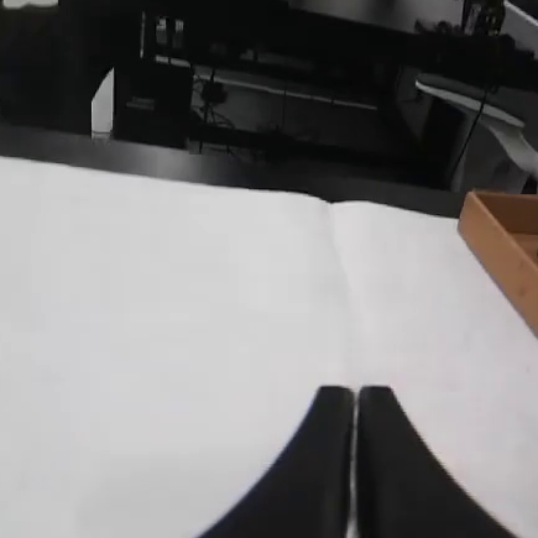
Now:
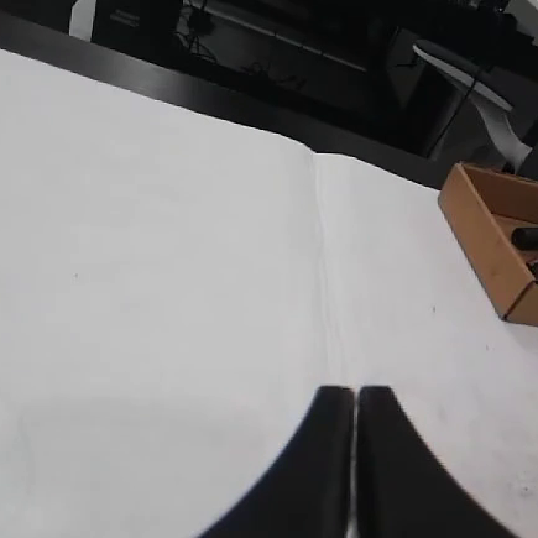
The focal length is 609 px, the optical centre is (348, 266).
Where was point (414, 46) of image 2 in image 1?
[417, 82]
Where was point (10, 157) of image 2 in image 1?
[47, 259]
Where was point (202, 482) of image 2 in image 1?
out of view
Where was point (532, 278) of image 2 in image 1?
out of view
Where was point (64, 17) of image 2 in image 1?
[86, 116]
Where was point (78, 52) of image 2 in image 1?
[100, 151]
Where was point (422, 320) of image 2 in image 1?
[457, 352]
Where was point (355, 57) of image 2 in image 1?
[365, 99]
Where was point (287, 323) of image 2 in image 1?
[323, 375]
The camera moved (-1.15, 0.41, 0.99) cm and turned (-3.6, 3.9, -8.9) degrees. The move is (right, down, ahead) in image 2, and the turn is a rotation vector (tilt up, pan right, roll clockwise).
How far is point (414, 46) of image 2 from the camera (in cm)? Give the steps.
Same point in image 1: (417, 82)
Lens distortion: small
Corrected for the turn = (417, 82) rotated by (3.6, -3.9, 8.9) degrees = (407, 51)
Shift in x = 407 − 414 = -7 px, too small to triangulate
Estimated depth ≈ 123.6 cm
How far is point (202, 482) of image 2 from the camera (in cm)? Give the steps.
Same point in image 1: out of view, so can't triangulate
Estimated depth ≈ 25.2 cm
